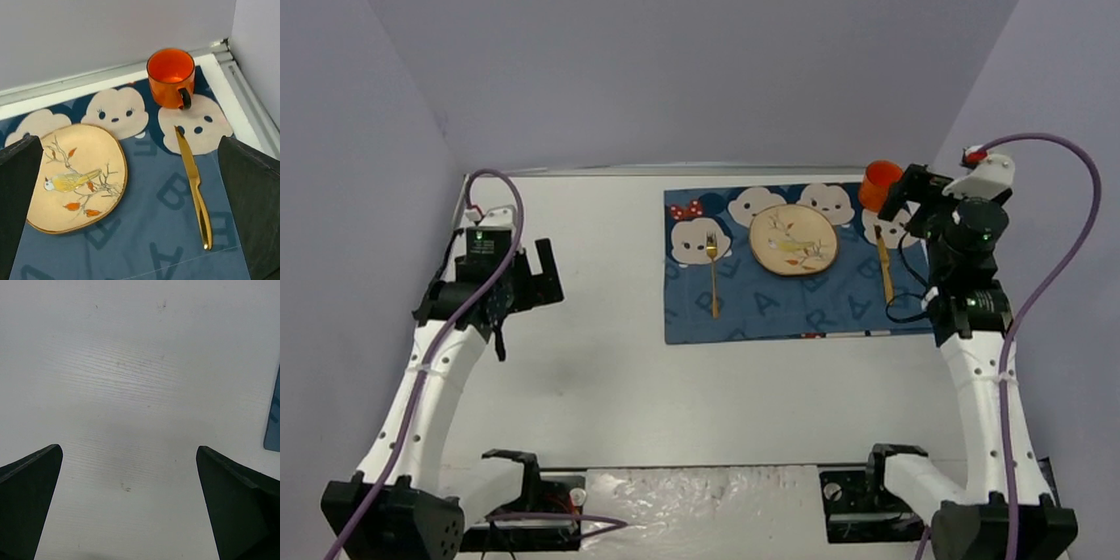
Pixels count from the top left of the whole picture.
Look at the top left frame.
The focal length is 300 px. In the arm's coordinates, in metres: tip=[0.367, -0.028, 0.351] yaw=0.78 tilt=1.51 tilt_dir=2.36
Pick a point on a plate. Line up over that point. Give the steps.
Plate: at (78, 177)
Going straight down, the gripper lands at: (167, 261)
Gap right in the picture ~ -0.144 m
Gap up in the picture ~ 0.134 m
Picture right, in the arm's axes = (cos(yaw), sin(yaw)) = (cos(0.78), sin(0.78)) = (0.711, 0.703)
Picture up, in the arm's axes = (-sin(yaw), cos(yaw)) = (-0.703, 0.711)
Move = gap right * picture right + gap up * picture up = -0.144 * (0.711, 0.703) + 0.134 * (-0.703, 0.711) = (-0.197, -0.006) m
Goal = tip + move = (0.367, -0.028) + (-0.197, -0.006) = (0.170, -0.034) m
Distance to move = sqrt((-0.197)**2 + (-0.006)**2) = 0.197 m
Already lined up (within 0.02 m)? 0.197 >= 0.02, so no
